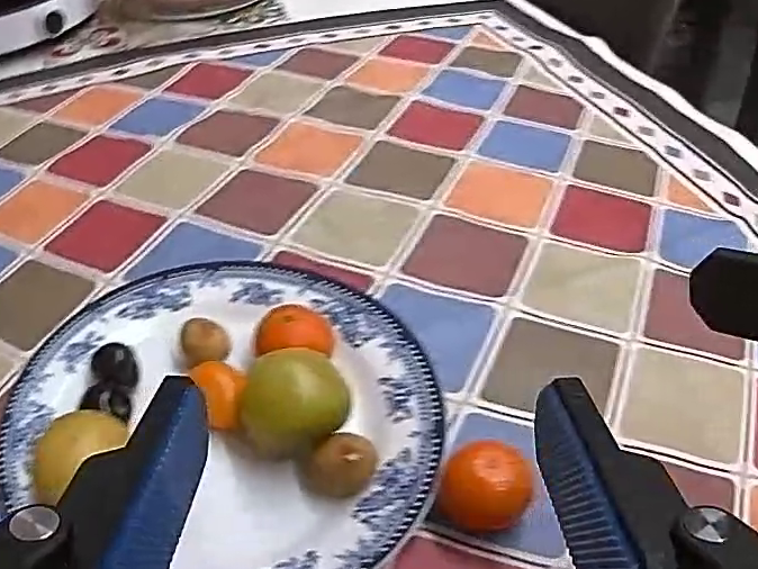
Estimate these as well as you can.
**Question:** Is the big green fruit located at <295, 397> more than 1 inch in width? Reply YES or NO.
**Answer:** YES

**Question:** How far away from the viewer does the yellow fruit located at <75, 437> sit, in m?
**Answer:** around 0.26 meters

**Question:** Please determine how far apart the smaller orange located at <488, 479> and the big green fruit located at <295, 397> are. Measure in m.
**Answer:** around 0.09 meters

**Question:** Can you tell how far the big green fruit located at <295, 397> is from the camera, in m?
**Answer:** around 0.28 meters

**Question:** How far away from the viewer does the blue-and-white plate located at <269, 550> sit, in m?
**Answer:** around 0.26 meters

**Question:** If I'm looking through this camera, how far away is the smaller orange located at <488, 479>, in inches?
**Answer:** around 10 inches

